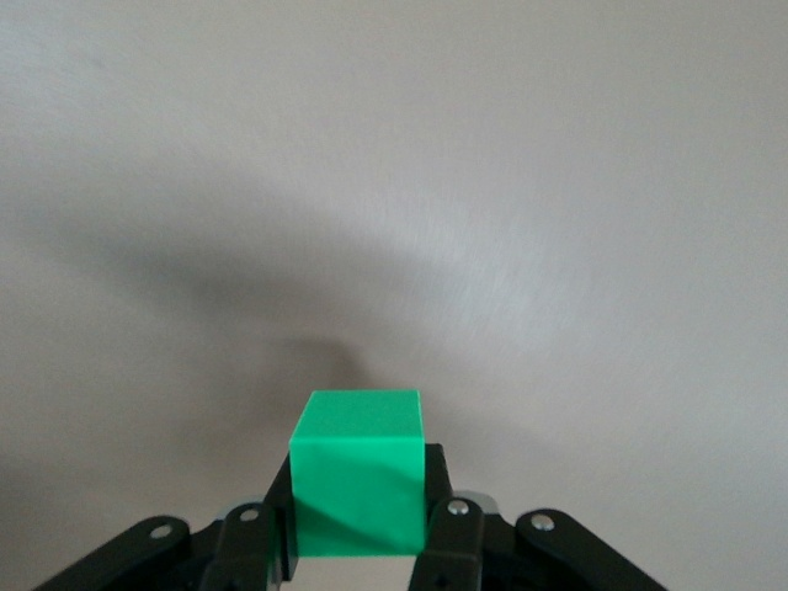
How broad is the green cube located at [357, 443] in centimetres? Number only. 3.5
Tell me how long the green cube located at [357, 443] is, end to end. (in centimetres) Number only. 5.0
